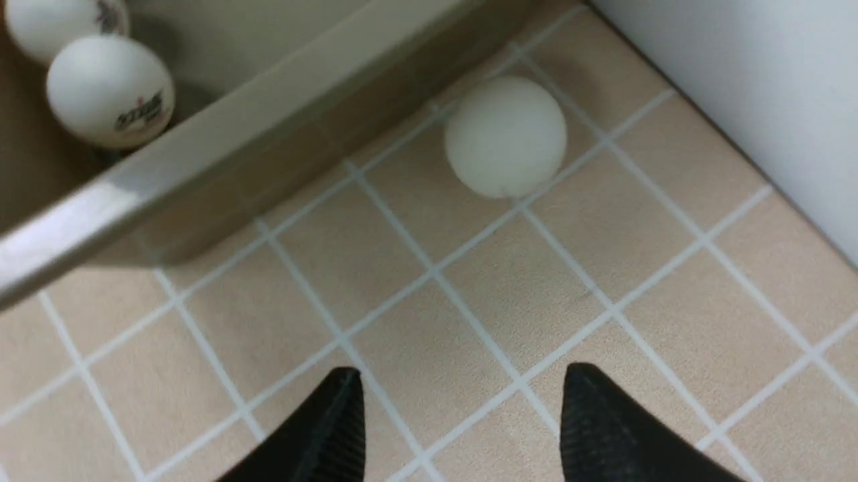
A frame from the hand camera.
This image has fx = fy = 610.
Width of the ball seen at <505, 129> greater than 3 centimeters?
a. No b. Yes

b

